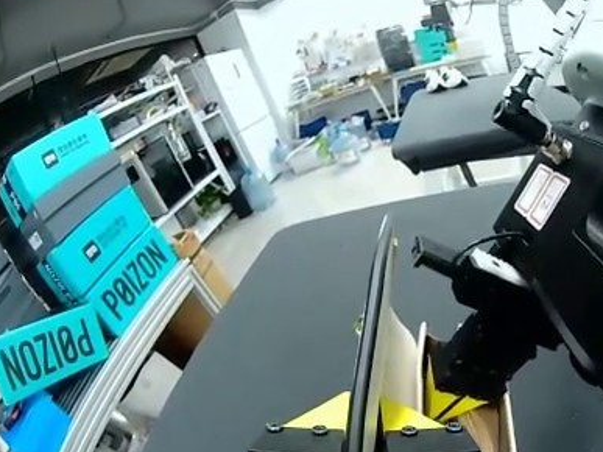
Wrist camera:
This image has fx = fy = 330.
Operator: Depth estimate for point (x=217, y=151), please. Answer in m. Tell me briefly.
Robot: That's 3.89 meters.
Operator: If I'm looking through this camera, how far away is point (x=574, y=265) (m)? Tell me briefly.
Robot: The depth is 0.08 meters.
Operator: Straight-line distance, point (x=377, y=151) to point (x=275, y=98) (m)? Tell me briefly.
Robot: roughly 1.91 meters
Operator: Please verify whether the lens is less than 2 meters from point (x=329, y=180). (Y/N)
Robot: N
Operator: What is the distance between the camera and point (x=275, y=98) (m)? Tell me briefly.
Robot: 4.73 meters, roughly.
